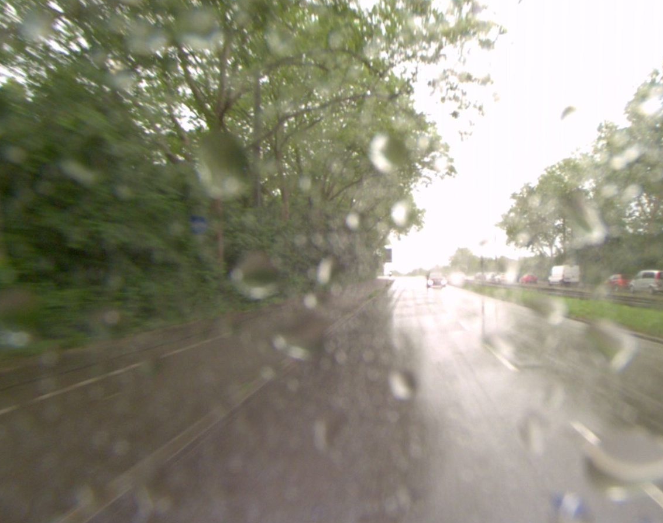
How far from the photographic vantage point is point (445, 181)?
42850 mm

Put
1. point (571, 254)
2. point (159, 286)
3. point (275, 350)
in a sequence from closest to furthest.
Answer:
point (275, 350), point (159, 286), point (571, 254)

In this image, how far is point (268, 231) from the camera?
2722 centimetres

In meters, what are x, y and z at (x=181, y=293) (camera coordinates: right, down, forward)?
(-3.92, 0.89, 15.29)

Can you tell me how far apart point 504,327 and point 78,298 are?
34.8 feet

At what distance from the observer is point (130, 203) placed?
500 inches

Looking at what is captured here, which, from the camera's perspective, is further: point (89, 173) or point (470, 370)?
point (89, 173)

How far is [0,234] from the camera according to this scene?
9.98 m

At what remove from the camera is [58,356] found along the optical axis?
32.8 ft

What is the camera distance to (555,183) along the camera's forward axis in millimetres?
66337

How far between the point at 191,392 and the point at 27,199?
18.2ft

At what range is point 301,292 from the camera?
104 feet

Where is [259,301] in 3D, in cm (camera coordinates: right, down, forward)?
(-273, 168, 2271)

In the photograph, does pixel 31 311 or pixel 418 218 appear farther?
pixel 418 218

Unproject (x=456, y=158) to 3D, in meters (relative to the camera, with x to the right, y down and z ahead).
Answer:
(10.18, -8.12, 41.22)

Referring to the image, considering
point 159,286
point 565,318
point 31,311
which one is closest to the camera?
point 31,311

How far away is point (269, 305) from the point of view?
929 inches

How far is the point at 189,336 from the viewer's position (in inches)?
522

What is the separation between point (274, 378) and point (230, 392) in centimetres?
119

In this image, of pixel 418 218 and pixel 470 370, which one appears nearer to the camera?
pixel 470 370

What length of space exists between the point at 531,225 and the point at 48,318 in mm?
71055

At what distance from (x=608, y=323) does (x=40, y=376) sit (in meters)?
12.4

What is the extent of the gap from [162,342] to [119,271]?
223 centimetres
